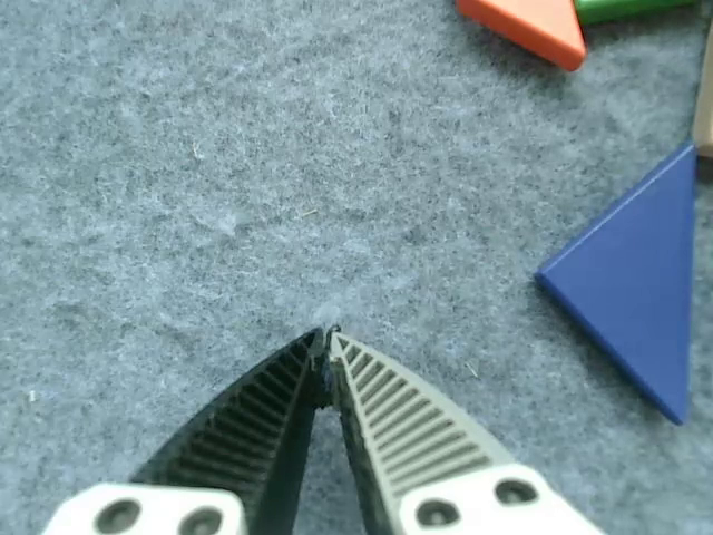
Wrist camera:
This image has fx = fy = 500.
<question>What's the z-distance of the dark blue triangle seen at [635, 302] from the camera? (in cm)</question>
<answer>11.7 centimeters</answer>
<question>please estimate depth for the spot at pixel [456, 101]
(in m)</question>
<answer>0.133 meters</answer>
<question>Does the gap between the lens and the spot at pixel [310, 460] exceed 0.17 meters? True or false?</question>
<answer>False</answer>
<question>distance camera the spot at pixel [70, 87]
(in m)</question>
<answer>0.146 meters</answer>
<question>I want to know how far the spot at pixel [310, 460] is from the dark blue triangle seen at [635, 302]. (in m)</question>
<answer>0.088 meters</answer>
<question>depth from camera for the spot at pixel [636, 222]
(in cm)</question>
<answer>11.8 centimeters</answer>
